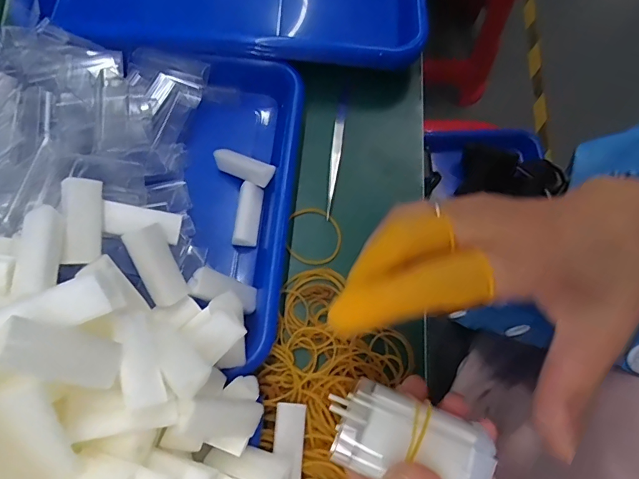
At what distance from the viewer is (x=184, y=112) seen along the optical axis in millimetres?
346

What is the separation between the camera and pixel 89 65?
1.048ft

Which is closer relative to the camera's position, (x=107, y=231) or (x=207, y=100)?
(x=107, y=231)

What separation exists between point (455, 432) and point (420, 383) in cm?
2.9

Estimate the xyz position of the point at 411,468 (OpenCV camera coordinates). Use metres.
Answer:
(0.036, 0.089, 0.171)

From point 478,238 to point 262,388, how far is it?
176 mm

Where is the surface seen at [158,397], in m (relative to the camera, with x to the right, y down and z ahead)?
(-0.072, 0.071, 0.197)

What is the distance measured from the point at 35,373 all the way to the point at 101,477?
0.058 metres

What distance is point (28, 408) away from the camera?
17.0 cm

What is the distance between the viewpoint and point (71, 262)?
0.229 metres

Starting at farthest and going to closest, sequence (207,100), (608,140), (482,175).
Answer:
(482,175), (207,100), (608,140)

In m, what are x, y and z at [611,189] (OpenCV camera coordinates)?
(0.152, -0.026, 0.228)

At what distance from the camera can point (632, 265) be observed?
0.605 feet

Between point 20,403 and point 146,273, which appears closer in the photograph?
point 20,403

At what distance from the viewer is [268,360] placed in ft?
0.951

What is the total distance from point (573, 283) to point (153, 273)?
0.207 m

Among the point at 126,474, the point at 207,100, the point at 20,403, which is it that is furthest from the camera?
the point at 207,100

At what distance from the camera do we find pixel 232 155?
0.329 m

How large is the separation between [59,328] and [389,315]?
13.0 cm

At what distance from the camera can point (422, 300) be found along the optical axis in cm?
16.8

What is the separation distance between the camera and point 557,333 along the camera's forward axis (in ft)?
0.597

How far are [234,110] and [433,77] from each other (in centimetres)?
111.7

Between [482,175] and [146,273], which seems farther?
[482,175]
